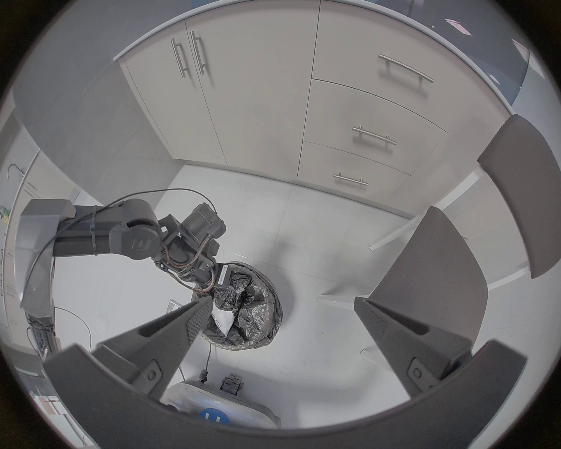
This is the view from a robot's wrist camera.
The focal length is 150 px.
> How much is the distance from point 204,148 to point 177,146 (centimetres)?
About 20 centimetres
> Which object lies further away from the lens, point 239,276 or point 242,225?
Point 242,225
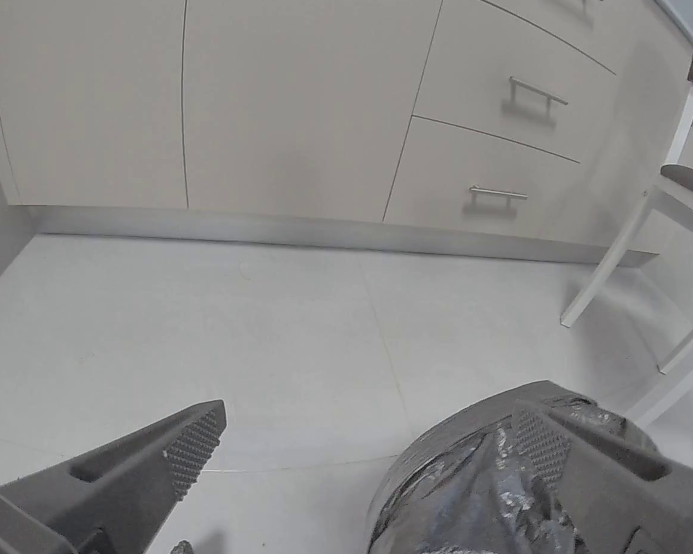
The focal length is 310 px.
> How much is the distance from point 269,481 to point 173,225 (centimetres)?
About 52 centimetres
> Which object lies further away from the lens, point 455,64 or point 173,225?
Point 173,225
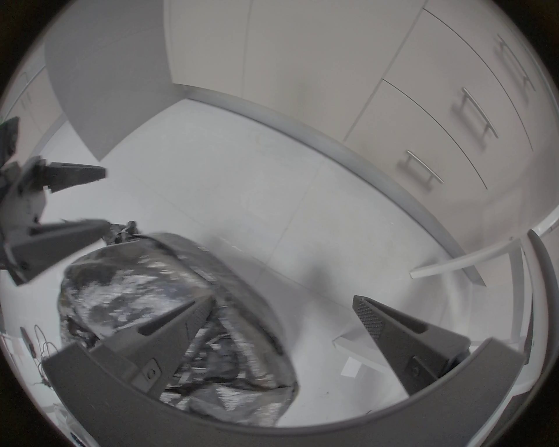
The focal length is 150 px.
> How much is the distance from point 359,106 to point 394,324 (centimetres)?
About 46 centimetres
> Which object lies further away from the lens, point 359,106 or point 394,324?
Point 359,106
